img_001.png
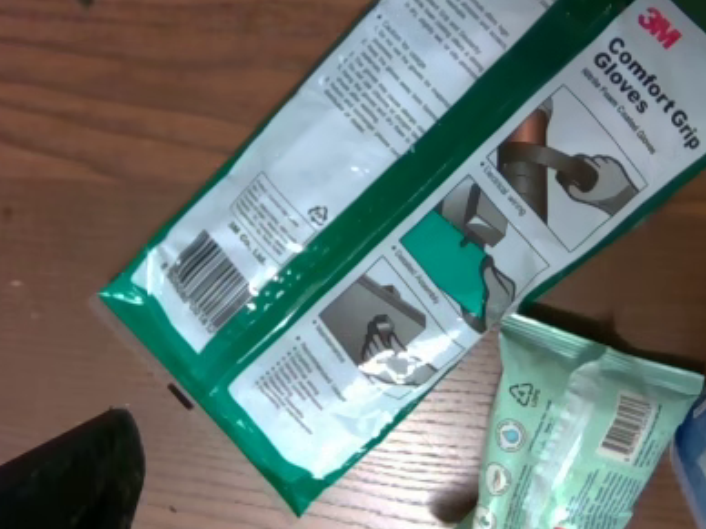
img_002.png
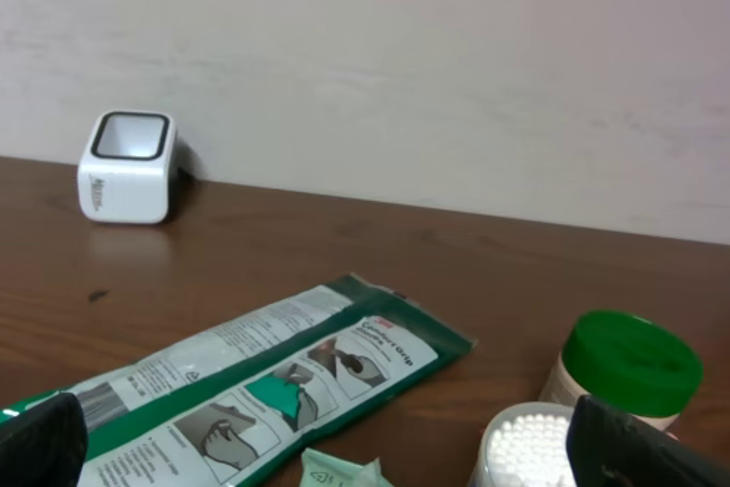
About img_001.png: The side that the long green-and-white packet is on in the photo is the right.
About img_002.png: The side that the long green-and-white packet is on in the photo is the left.
